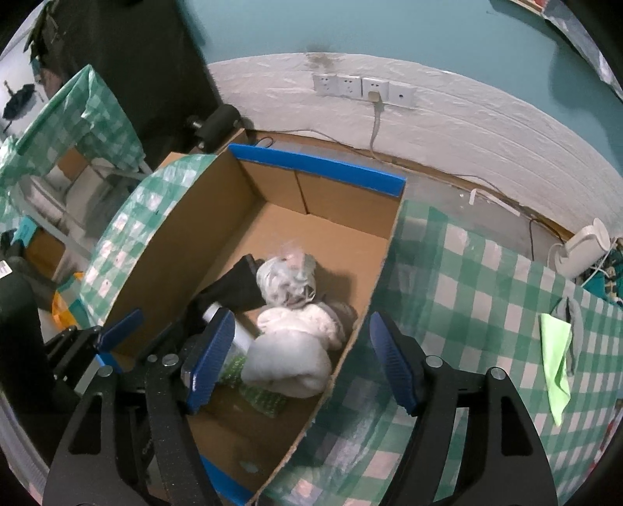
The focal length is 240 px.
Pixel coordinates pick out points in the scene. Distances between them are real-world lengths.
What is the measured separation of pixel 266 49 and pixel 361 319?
89.4 cm

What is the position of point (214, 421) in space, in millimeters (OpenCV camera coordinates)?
(-103, 200, 220)

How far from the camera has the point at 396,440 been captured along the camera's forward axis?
17.8cm

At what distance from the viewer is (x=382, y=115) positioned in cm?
67.5

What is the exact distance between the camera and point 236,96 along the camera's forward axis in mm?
868

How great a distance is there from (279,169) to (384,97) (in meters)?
0.587

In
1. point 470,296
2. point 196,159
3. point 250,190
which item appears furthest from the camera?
point 196,159

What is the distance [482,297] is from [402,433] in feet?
0.604

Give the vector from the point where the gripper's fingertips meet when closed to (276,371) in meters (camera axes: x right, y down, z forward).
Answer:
(-0.019, 0.051, 0.034)

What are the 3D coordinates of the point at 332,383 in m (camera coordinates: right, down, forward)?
(0.019, 0.082, 0.134)

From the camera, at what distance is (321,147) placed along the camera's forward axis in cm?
93.0

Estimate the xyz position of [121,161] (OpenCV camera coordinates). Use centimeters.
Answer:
(-52.2, -26.4, 51.9)

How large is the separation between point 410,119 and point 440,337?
693 millimetres

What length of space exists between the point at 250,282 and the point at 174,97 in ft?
2.965

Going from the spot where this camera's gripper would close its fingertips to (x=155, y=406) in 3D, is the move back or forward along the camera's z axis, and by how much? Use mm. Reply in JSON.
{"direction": "back", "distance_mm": 79}

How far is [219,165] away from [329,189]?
143 mm

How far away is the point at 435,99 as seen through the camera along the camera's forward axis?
0.520 meters

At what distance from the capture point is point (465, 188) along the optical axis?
71.5 centimetres

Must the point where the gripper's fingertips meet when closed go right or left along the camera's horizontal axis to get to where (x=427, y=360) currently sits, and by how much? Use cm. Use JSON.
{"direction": "right", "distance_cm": 4.4}

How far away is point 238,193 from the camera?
32.8 cm

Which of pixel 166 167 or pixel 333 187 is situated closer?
pixel 333 187

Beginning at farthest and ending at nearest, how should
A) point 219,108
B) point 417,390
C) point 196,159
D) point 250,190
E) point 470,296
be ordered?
1. point 219,108
2. point 196,159
3. point 250,190
4. point 470,296
5. point 417,390

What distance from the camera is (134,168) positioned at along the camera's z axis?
0.559 meters

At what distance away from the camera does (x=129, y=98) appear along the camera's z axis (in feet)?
1.802

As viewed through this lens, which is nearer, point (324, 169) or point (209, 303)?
point (324, 169)

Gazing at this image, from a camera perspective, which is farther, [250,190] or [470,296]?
[250,190]

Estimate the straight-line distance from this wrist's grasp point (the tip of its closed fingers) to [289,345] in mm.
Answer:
59
